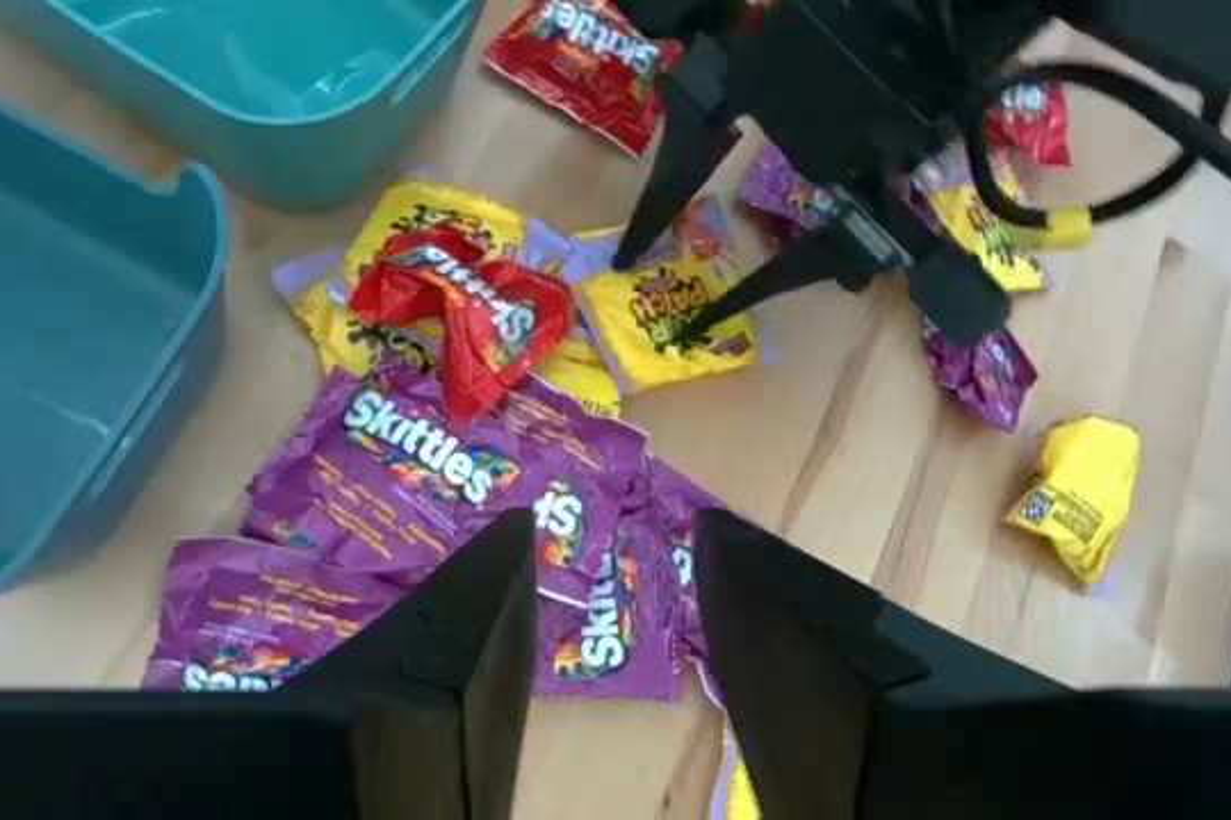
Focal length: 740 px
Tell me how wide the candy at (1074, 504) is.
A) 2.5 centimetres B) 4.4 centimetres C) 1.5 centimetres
B

